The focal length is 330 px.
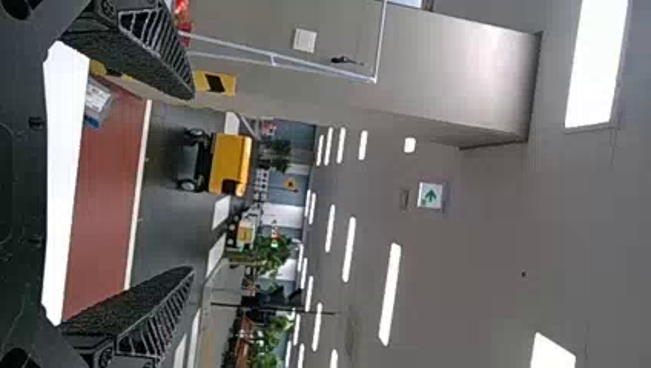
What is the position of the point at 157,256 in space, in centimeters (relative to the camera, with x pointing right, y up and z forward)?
(-178.9, -79.0, 351.7)

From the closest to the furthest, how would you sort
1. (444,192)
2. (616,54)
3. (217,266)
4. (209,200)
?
(616,54) → (444,192) → (209,200) → (217,266)

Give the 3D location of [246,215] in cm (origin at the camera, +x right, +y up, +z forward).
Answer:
(-230.5, -95.5, 968.9)

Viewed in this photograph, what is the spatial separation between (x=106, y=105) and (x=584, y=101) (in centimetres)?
260.2

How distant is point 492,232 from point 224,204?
620.5 cm

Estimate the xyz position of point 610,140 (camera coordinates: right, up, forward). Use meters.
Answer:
(1.404, 0.210, 1.623)

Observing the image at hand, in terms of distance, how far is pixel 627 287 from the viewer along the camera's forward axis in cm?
146.9

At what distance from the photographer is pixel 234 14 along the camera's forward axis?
1.928 m

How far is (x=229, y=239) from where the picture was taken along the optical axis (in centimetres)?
872.3

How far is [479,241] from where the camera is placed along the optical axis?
2.574m

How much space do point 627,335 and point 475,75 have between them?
1559 millimetres

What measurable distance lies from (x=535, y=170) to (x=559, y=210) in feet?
1.051

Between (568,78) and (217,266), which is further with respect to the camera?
(217,266)

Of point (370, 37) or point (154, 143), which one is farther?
point (154, 143)

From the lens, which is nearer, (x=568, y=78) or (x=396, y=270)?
(x=568, y=78)

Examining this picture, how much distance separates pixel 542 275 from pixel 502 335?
55.5 cm

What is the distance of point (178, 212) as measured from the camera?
13.512ft

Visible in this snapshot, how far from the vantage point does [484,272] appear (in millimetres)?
2472

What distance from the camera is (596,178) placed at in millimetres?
1673

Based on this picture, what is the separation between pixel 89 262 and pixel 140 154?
3.158ft

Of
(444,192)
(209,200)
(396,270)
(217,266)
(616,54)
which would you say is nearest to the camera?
(616,54)

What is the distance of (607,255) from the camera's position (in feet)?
5.144

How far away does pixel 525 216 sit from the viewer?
6.962ft
